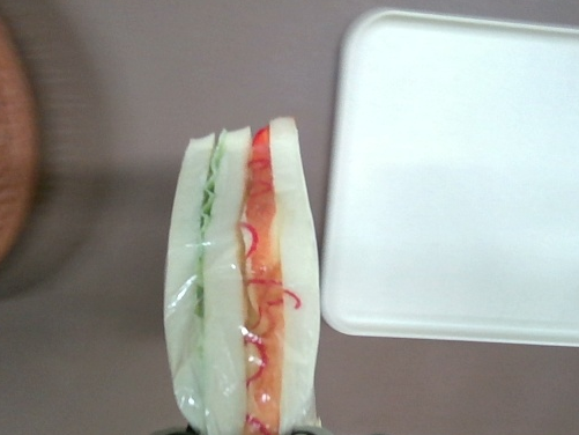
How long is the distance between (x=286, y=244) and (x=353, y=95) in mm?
251

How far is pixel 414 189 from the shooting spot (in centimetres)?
37.1

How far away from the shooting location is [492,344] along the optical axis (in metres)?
0.406

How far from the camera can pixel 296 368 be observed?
0.393 feet

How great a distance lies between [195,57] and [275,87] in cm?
6.5

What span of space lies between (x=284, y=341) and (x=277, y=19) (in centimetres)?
29.1

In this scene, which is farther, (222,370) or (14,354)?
(14,354)

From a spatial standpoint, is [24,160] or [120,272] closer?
[24,160]

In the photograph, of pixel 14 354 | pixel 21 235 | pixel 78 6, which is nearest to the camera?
pixel 78 6

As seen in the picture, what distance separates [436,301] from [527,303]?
0.085m

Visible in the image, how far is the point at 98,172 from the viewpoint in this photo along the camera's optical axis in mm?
371

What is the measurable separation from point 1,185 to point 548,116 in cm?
41.7

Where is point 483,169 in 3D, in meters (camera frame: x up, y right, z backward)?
(0.040, 0.161, -0.367)

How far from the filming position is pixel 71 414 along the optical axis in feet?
1.385

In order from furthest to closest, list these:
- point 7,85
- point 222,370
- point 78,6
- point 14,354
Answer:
point 14,354
point 78,6
point 7,85
point 222,370

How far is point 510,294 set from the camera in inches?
15.47

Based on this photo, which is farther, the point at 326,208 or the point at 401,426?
the point at 401,426

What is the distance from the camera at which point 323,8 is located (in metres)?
0.344

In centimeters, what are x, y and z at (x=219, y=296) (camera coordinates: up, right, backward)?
(-2.2, -2.0, -12.6)

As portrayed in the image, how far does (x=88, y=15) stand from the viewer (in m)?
0.345

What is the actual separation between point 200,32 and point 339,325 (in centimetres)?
26.7

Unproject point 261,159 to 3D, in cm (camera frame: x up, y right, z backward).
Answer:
(1.8, -0.9, -14.4)

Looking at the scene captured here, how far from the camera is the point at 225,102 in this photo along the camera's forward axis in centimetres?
36.0
